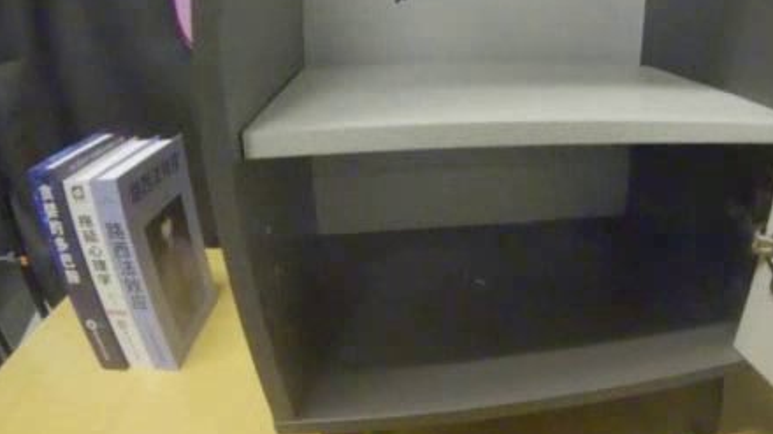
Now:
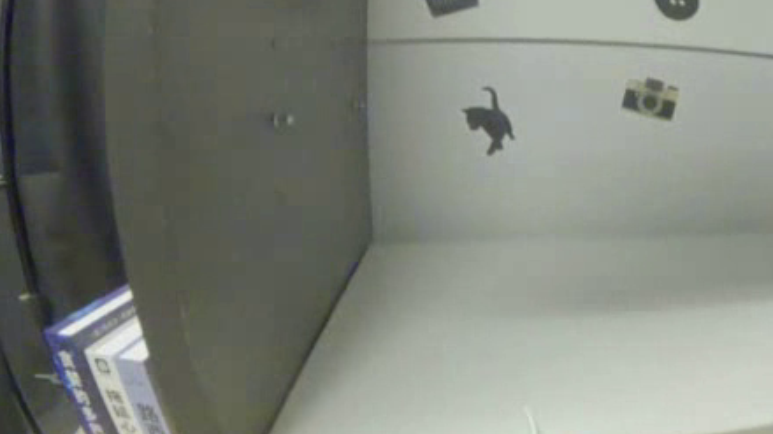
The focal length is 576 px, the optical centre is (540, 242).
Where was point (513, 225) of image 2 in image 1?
[413, 60]
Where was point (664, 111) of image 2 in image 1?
out of view
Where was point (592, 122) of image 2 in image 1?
out of view
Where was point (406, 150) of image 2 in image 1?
[332, 4]
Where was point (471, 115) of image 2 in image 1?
out of view
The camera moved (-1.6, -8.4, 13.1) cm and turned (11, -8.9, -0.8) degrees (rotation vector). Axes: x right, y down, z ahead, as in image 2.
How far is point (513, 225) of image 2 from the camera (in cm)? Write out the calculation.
Same point in image 1: (413, 60)
Lens distortion: too large to triangulate
Depth ≈ 43.6 cm
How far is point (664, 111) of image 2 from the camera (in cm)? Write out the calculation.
Same point in image 1: out of view, so can't triangulate
Depth ≈ 43.4 cm
